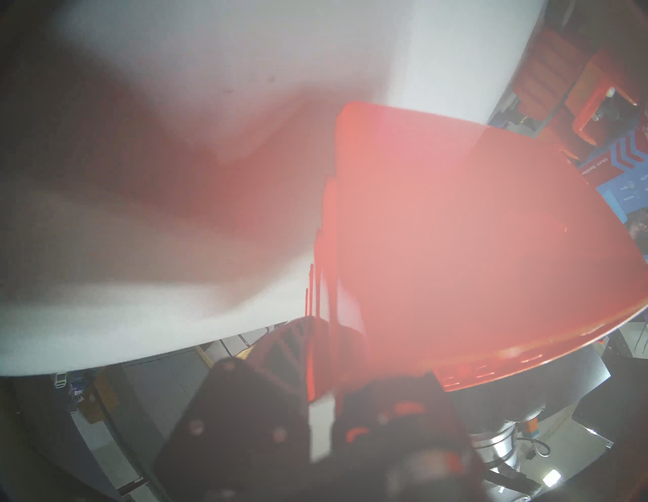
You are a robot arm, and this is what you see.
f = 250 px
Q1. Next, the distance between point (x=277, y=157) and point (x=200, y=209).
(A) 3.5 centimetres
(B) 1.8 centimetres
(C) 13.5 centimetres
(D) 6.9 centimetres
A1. (A) 3.5 centimetres

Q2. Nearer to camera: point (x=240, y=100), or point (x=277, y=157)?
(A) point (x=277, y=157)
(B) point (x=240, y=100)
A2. (B) point (x=240, y=100)

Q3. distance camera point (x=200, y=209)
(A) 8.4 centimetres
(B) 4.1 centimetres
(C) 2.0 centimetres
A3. (A) 8.4 centimetres

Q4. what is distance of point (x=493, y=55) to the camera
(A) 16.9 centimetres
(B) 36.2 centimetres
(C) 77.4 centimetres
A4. (A) 16.9 centimetres

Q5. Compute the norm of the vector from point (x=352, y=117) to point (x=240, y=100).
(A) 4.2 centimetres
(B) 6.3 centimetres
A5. (A) 4.2 centimetres

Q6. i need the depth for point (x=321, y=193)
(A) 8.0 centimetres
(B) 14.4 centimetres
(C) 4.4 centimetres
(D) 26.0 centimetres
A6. (B) 14.4 centimetres

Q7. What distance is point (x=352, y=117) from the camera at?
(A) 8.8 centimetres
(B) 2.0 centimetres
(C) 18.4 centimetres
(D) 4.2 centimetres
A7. (A) 8.8 centimetres

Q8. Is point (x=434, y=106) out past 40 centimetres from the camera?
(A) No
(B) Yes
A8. (A) No

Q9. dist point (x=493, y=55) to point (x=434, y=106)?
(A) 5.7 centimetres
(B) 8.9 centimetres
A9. (B) 8.9 centimetres

